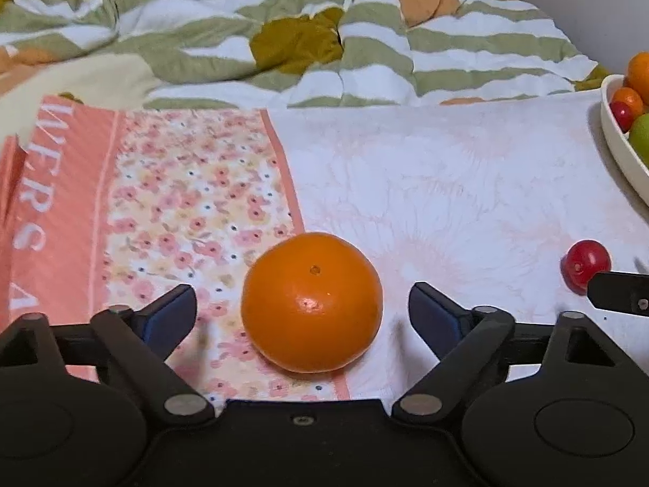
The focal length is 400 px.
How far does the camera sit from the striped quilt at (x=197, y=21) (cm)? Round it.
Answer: I'd estimate 63 cm.
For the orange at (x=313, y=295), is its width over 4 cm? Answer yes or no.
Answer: yes
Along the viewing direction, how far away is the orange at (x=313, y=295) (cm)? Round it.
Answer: Looks like 14 cm.
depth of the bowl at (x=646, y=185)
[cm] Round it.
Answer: Somewhere near 22 cm.
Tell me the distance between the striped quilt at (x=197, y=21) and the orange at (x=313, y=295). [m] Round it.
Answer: Close to 0.63 m.
